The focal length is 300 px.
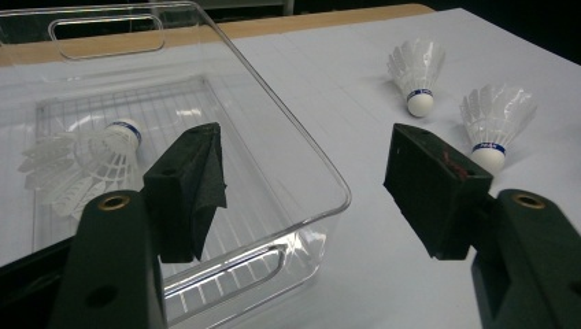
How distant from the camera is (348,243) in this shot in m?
0.203

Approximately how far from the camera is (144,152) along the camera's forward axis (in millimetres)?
242

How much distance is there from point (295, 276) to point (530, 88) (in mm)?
421

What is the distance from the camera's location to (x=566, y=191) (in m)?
0.263

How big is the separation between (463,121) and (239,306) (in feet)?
0.894

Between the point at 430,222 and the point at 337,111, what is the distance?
236mm

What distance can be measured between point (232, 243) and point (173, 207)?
126 mm

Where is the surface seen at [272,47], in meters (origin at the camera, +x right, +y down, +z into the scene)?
(-0.025, -0.158, 0.398)

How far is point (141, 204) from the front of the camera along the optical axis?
0.072 metres

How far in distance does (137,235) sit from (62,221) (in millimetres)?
177

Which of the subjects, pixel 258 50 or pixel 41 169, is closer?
pixel 41 169

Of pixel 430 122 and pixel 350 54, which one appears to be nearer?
pixel 430 122

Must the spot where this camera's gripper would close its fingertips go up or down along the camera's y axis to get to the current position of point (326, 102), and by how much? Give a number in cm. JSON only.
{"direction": "up", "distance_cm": 6.3}

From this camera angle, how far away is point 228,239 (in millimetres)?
196

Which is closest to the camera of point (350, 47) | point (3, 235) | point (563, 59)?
point (3, 235)

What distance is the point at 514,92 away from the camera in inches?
10.36

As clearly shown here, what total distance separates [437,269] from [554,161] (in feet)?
0.659

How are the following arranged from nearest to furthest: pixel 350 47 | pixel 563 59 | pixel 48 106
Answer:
pixel 48 106
pixel 350 47
pixel 563 59

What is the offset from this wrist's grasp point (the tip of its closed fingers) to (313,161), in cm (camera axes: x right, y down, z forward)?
(0.7, 0.3, 5.1)

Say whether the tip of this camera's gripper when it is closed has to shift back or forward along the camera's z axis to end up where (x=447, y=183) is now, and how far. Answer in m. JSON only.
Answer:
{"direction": "back", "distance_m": 0.030}

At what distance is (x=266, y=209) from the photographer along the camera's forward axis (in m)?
0.215

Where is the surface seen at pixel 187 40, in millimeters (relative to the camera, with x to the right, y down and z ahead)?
(-104, -124, 295)

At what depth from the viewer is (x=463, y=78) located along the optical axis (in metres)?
0.392

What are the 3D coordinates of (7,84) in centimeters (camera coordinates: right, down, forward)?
(-25.2, -7.2, 26.3)

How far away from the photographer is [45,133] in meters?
0.246

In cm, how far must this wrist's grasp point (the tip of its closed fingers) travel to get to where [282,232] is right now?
3.4

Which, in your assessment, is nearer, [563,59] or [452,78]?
[452,78]
